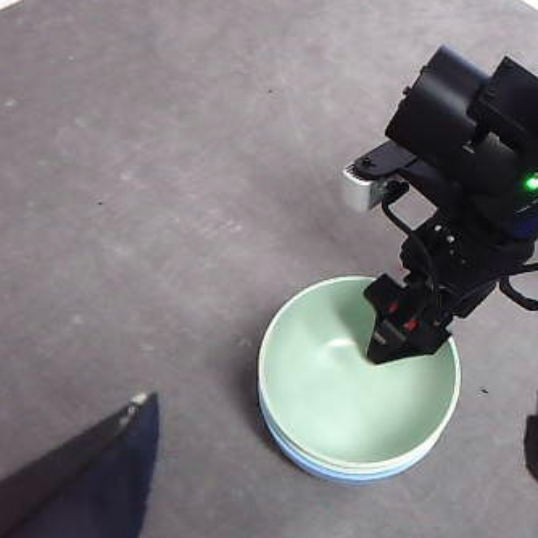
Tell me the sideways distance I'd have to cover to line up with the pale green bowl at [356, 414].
Right 0.008 m

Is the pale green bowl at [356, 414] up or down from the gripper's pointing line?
Down

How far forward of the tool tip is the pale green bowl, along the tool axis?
0.357 m

